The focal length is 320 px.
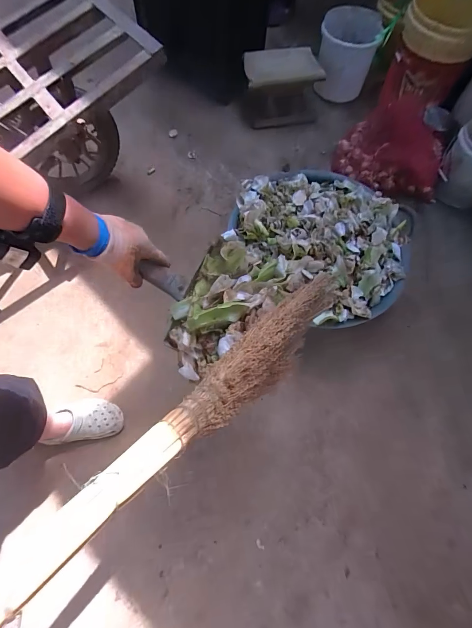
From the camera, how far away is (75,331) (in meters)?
0.982

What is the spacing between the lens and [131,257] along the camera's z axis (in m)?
0.454

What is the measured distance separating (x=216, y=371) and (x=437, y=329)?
0.859 metres

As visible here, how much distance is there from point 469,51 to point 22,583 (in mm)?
1800

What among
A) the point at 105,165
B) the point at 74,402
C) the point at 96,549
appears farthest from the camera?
the point at 105,165

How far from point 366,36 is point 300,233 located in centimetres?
107.6

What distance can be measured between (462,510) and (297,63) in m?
1.642

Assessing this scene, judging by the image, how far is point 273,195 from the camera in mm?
953

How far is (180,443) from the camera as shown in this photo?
364mm

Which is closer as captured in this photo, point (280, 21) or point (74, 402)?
point (74, 402)

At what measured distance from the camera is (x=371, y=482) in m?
0.849

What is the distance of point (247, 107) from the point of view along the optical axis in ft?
4.282

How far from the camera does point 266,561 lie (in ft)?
2.572

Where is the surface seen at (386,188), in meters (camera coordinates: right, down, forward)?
(0.584, -0.486, 1.231)

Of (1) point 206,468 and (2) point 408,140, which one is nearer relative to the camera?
(1) point 206,468

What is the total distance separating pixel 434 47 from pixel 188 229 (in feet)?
3.800

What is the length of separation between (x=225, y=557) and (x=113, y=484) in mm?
662

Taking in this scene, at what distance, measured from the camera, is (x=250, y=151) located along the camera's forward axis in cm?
131.1

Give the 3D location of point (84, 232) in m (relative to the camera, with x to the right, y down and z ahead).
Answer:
(-0.183, -0.099, 0.384)

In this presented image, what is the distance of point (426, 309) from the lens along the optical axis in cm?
99.3

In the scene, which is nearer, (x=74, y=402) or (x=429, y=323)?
(x=74, y=402)

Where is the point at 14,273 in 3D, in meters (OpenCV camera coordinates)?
(-0.702, -0.127, 1.006)

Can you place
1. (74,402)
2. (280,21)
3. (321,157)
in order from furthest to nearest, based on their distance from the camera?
(280,21)
(321,157)
(74,402)
